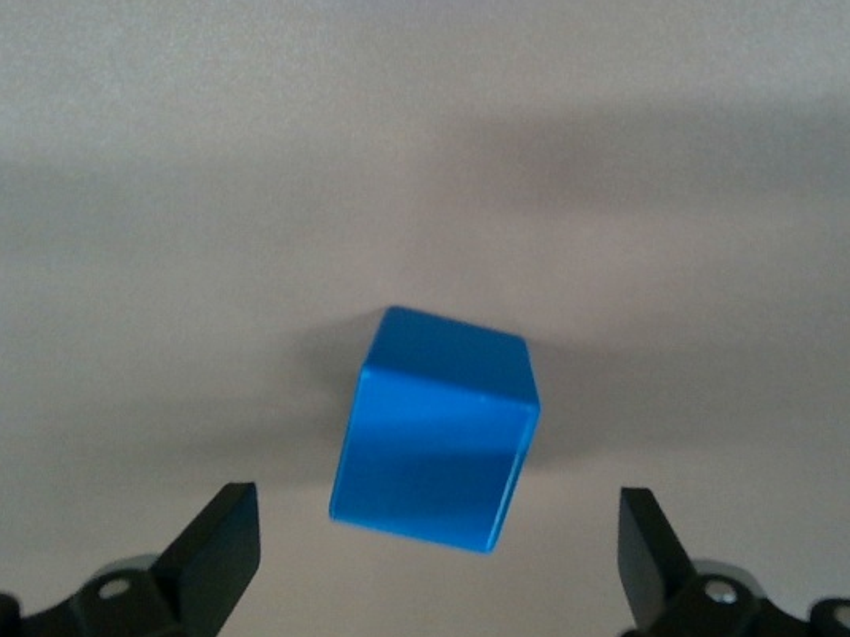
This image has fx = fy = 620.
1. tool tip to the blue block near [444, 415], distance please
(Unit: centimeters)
2.3 centimeters
